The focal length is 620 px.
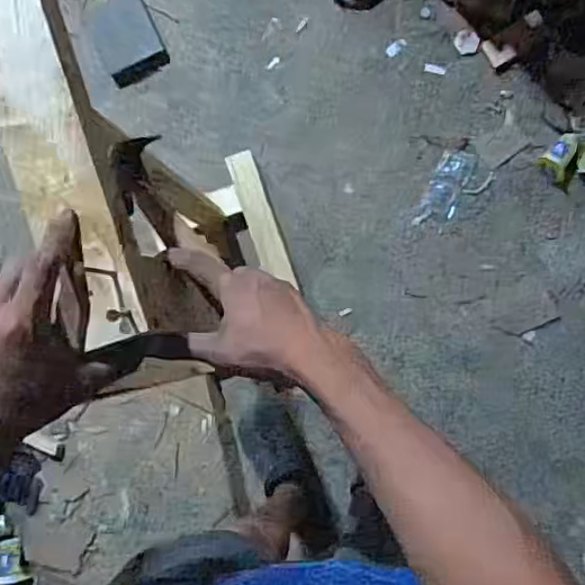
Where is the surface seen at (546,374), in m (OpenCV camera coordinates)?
(0.563, 0.180, 1.313)

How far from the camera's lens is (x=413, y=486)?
1.236ft

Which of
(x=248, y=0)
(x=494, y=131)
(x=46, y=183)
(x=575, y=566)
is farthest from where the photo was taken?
(x=248, y=0)

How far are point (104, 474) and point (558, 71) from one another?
4.513 feet

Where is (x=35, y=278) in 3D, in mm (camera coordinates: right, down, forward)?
(-159, -8, 420)

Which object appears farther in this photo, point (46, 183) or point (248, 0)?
point (248, 0)

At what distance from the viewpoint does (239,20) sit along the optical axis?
1.55m

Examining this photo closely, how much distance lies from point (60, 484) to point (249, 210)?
0.75 meters

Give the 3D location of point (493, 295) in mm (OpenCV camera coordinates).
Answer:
(462, 6, 1386)

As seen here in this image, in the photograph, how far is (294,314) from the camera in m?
0.47

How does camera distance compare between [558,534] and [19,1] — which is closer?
[19,1]

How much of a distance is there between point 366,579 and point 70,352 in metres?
0.34

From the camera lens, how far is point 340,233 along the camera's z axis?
57.09 inches

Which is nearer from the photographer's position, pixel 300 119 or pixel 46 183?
pixel 46 183

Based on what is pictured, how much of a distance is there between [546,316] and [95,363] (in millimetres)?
1145

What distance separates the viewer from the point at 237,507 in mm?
1388

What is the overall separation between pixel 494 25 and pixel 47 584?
162.6 centimetres

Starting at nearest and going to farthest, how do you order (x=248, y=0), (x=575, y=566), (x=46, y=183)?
(x=46, y=183), (x=575, y=566), (x=248, y=0)

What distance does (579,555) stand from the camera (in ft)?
4.09

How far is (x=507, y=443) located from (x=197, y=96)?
106.9cm

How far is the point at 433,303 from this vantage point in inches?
55.22

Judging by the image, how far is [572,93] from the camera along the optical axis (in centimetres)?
135.8

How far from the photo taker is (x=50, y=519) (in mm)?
1472
